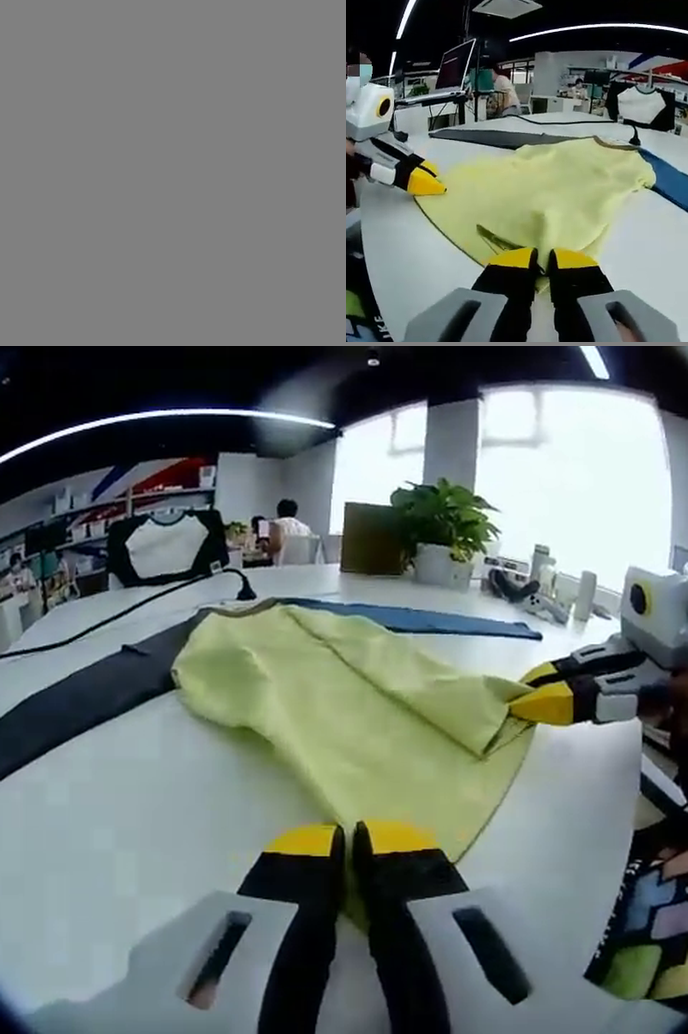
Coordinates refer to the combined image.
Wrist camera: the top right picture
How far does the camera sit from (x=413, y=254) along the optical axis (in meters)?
0.126

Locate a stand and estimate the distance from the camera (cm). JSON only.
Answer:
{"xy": [640, 102], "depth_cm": 87.3}

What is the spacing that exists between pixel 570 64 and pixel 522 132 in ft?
20.208

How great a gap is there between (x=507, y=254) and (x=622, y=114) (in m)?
1.131

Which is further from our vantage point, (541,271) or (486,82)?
(486,82)

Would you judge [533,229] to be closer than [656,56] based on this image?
Yes

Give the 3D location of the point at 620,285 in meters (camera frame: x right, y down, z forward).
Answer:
(0.072, 0.085, 0.097)

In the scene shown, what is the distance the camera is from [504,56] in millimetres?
1942

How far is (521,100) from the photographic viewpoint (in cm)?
257.9

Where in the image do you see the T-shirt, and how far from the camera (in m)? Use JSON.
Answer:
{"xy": [545, 188], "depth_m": 0.217}

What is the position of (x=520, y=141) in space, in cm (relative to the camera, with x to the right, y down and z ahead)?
(0.6, -6.8, 41.5)

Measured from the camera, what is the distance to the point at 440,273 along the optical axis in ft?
0.374

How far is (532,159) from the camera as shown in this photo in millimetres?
291

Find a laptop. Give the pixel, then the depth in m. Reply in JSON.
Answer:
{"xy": [460, 68], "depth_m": 0.691}

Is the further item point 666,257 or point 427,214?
point 427,214

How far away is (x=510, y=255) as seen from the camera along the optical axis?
0.315ft

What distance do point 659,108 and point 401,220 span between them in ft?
4.017

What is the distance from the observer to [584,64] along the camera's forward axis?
4.845 metres

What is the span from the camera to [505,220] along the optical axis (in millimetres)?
163

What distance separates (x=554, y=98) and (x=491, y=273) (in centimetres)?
376.0
